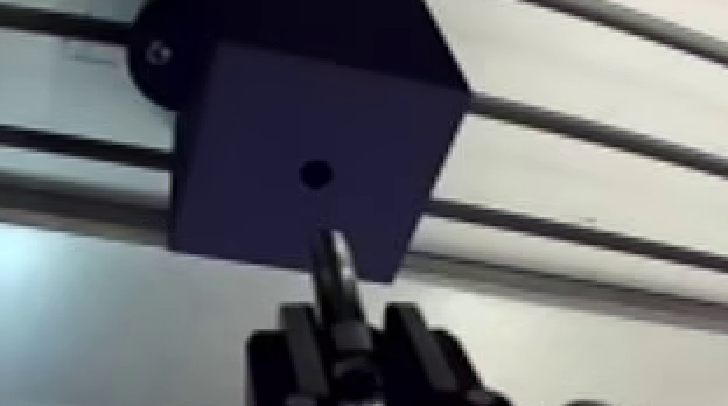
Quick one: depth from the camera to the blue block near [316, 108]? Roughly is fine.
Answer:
Around 25 centimeters.
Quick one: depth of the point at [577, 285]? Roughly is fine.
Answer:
Around 41 centimeters.
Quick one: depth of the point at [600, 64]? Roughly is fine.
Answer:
Around 34 centimeters.
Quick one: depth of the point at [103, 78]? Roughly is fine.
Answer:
Around 31 centimeters.
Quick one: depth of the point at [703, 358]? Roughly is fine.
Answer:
Around 44 centimeters.
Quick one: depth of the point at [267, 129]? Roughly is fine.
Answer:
Around 25 centimeters.
